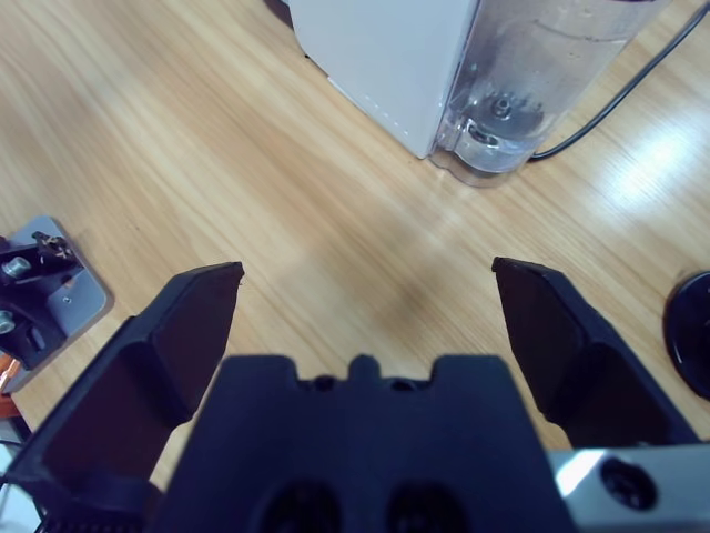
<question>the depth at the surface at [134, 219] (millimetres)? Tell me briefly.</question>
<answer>Maybe 283 mm.</answer>
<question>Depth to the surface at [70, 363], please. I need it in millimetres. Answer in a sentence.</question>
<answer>Its depth is about 255 mm.</answer>
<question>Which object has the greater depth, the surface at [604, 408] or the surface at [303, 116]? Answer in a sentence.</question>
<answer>The surface at [303, 116], it's more distant.</answer>
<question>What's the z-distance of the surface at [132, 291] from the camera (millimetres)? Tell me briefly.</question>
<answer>Maybe 268 mm.</answer>
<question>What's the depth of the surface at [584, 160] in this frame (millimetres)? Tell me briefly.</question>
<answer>295 mm.</answer>
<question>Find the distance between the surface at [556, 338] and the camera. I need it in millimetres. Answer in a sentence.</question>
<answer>It's about 83 mm away.</answer>
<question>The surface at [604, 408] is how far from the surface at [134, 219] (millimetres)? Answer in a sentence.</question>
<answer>I'd say 337 mm.</answer>
